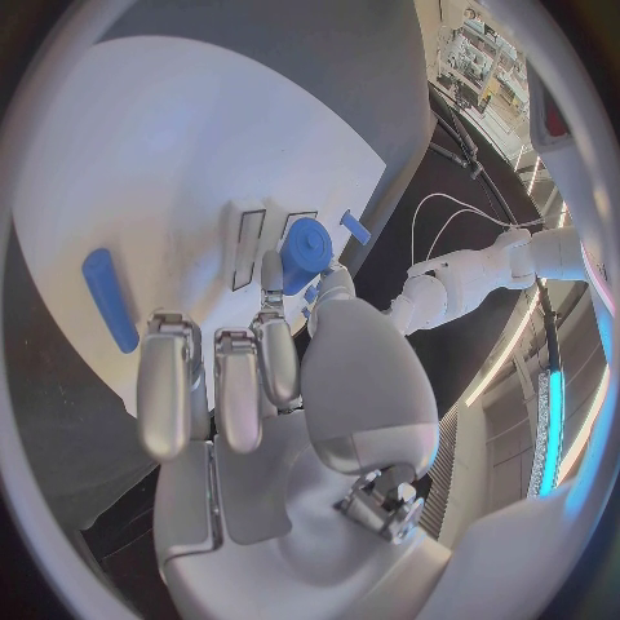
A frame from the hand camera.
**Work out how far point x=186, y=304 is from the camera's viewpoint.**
Somewhere near 10.8 cm.

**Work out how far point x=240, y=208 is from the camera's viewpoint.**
Somewhere near 9.2 cm.

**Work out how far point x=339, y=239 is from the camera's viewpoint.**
Somewhere near 27.3 cm.

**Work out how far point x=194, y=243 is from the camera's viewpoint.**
Somewhere near 8.7 cm.

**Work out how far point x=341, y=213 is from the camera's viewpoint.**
Somewhere near 21.9 cm.

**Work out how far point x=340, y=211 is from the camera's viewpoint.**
Somewhere near 21.2 cm.

